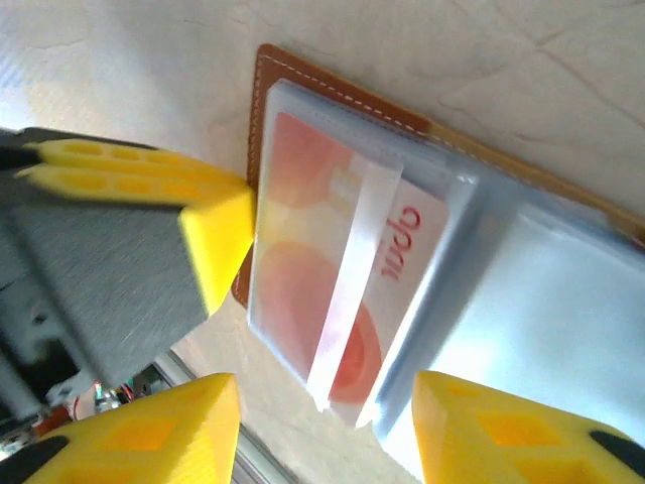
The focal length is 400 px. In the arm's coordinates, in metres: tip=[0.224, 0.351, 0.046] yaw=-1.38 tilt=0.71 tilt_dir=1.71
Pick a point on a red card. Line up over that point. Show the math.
Red card: at (323, 282)
Spot straight below the gripper: (371, 350)
Offset right in the image: about -0.017 m
Offset up in the image: about 0.014 m
Image right, in the arm's axes = (cos(yaw), sin(yaw)) = (cos(-1.38), sin(-1.38)) = (0.190, -0.982)
Image up, in the arm's axes = (-sin(yaw), cos(yaw)) = (0.982, 0.190)
Move = offset right * image right + offset up * image up = -0.017 * (0.190, -0.982) + 0.014 * (0.982, 0.190) = (0.011, 0.019) m
Target = tip + move = (0.224, 0.351) + (0.011, 0.019) = (0.235, 0.370) m
Distance to move = sqrt(0.011^2 + 0.019^2) = 0.022 m
Lined up to begin with (within 0.02 m)? 0.022 >= 0.02, so no
